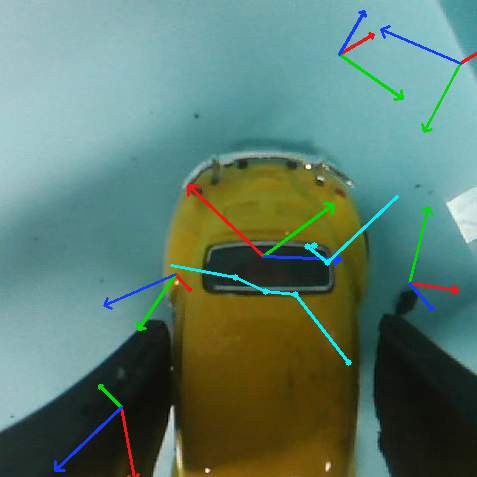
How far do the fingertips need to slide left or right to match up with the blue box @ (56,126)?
51 millimetres to the left
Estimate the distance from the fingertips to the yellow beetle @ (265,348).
21 millimetres
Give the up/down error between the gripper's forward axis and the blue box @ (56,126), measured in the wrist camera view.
51 millimetres up
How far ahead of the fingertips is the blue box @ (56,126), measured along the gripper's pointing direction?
32 millimetres
